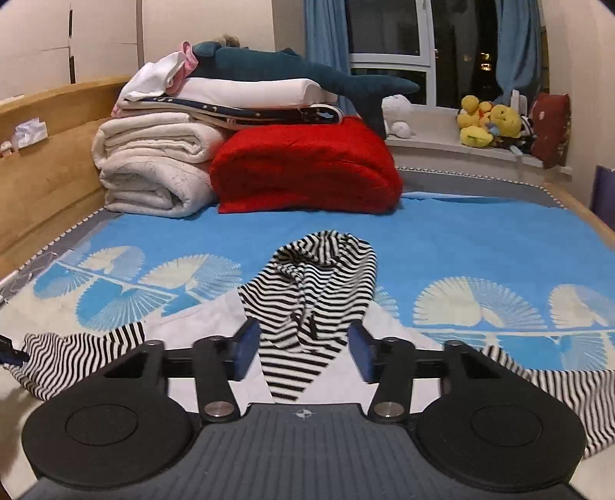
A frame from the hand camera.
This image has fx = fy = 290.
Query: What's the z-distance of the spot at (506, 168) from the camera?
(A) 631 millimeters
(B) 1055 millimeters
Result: B
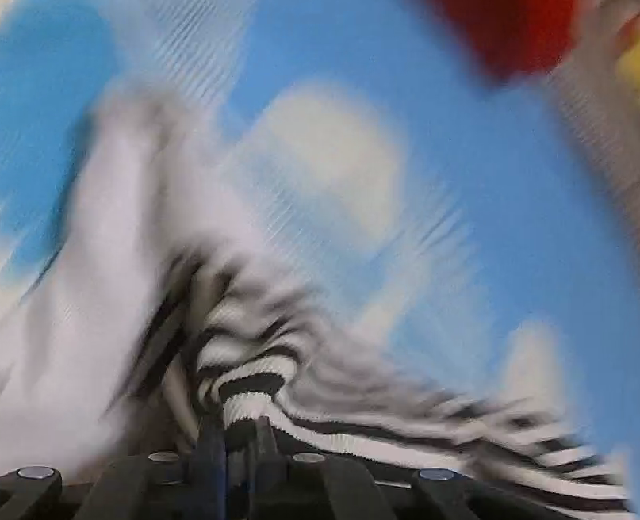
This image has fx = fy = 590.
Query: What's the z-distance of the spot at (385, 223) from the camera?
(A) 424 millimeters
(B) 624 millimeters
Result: A
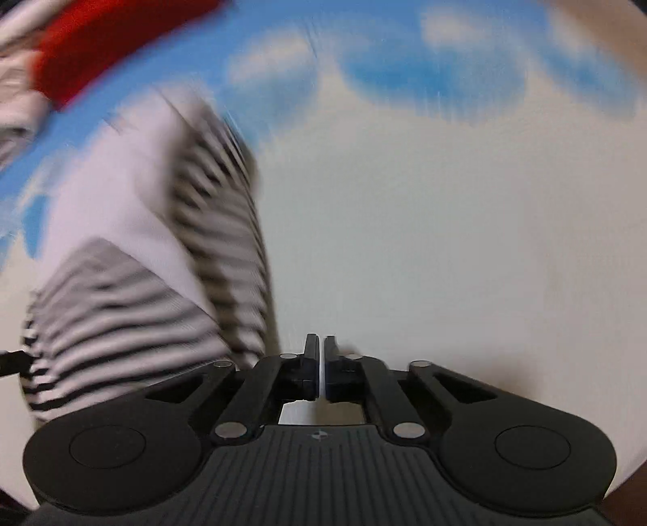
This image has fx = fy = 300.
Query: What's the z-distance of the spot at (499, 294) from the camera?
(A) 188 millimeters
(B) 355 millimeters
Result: A
